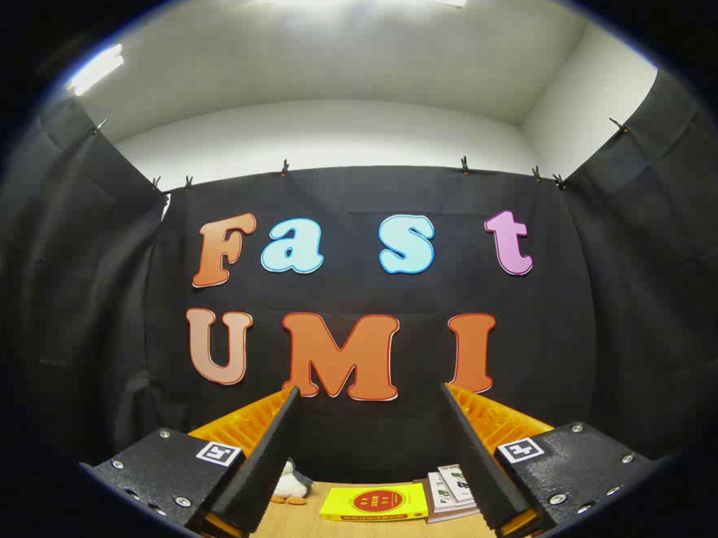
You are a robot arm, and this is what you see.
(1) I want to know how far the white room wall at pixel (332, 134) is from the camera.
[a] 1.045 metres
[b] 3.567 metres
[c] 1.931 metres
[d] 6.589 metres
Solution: c
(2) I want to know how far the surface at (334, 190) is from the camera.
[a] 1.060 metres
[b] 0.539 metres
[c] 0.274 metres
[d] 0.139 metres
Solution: a
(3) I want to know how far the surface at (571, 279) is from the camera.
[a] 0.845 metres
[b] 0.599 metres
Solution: a
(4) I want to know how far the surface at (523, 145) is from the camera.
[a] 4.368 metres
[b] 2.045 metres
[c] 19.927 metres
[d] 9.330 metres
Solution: b
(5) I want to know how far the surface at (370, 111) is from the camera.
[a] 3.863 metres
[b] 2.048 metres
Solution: b
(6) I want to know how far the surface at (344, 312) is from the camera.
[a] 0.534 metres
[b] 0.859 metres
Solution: b
